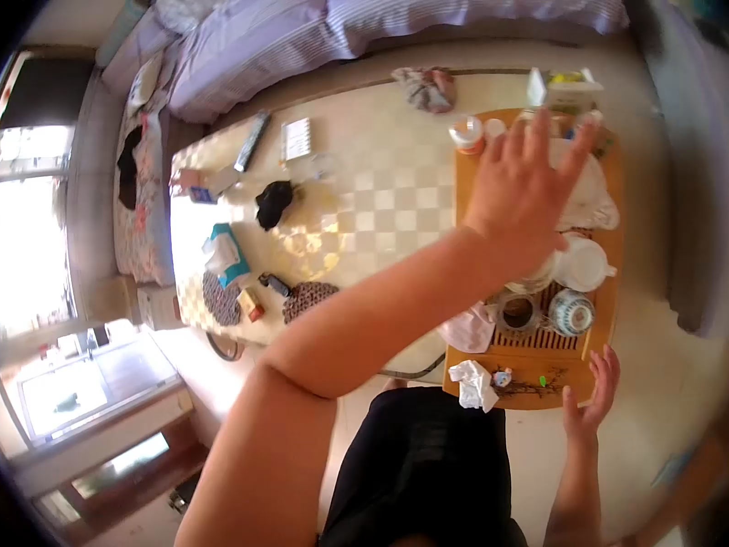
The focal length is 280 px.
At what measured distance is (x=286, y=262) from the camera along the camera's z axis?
703mm

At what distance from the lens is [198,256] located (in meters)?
0.866

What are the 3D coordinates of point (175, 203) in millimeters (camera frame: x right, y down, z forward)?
(-750, -268, 895)

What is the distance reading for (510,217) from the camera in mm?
170

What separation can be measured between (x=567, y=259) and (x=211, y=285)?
966mm

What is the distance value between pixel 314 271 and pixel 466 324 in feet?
1.233

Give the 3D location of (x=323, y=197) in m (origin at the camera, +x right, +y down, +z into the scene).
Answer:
(-0.097, -0.175, 0.630)

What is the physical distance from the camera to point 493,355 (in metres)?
0.473

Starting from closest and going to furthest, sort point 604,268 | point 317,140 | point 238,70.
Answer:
point 604,268
point 317,140
point 238,70

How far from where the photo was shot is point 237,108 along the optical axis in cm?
116.9

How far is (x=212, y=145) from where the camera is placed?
783mm

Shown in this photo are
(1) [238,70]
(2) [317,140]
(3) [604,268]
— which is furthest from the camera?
(1) [238,70]

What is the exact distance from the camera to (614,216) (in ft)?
0.951

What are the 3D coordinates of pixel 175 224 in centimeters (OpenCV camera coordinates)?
(-75.1, -18.6, 90.9)

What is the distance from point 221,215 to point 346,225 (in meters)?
0.449

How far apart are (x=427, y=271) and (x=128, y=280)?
2.013 m

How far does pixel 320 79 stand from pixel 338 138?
73.1cm

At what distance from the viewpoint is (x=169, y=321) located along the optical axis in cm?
130.2

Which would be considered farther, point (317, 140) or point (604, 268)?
point (317, 140)

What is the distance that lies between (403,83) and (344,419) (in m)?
1.419

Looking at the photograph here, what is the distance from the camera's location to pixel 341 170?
601 mm
